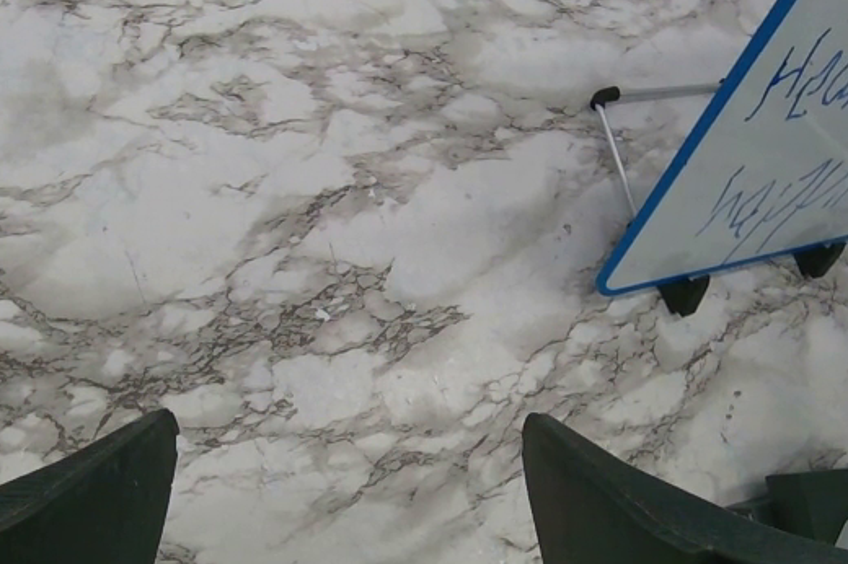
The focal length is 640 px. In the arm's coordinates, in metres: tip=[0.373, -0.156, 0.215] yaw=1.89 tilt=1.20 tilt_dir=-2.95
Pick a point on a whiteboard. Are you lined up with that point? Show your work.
Whiteboard: at (783, 158)
Going straight down, the gripper lands at: (249, 495)
Error right in the image ≈ 0.271 m
Error up in the image ≈ 0.179 m
Image right, in the arm's axes = (cos(yaw), sin(yaw)) = (cos(1.89), sin(1.89)) = (-0.314, 0.949)
Image up, in the arm's axes = (-sin(yaw), cos(yaw)) = (-0.949, -0.314)
Move = error right * image right + error up * image up = 0.271 * (-0.314, 0.949) + 0.179 * (-0.949, -0.314) = (-0.255, 0.201) m
Goal = tip + move = (0.373, -0.156) + (-0.255, 0.201) = (0.118, 0.045) m
Length of the move = sqrt((-0.255)^2 + 0.201^2) = 0.325 m
Lined up (within 0.02 m)? 0.325 >= 0.02, so no
